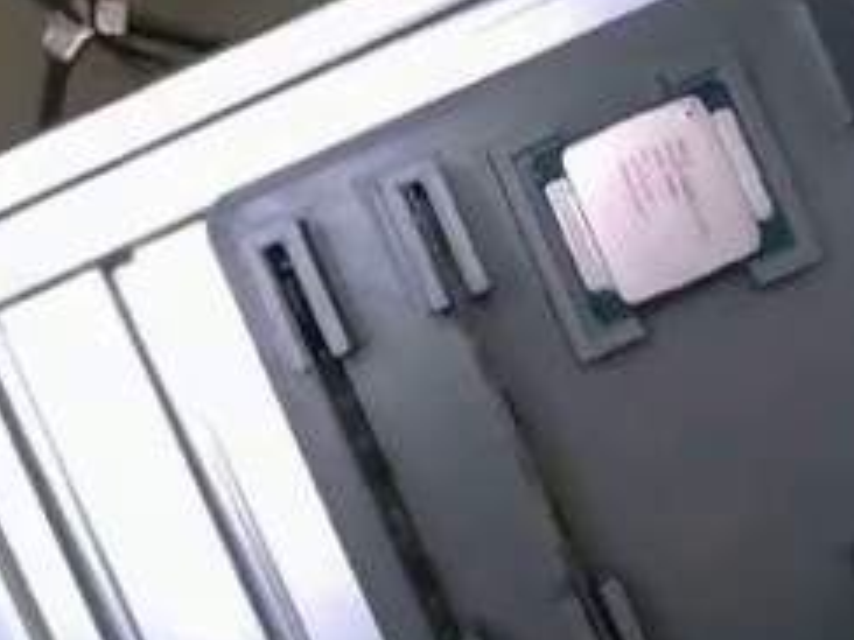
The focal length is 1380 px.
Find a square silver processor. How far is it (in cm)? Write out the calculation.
Position in the image: (663, 204)
Opposite edges: (564, 242), (754, 161)
Apparent size = √((754 − 564)² + (242 − 161)²) = 207 px
Actual size ≈ 5.0 cm
Distance = focal length × actual size / apparent size = 1380 × 5.0 / 207 = 33.3 cm
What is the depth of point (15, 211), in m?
0.358
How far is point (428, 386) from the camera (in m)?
0.347
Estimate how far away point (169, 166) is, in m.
0.357
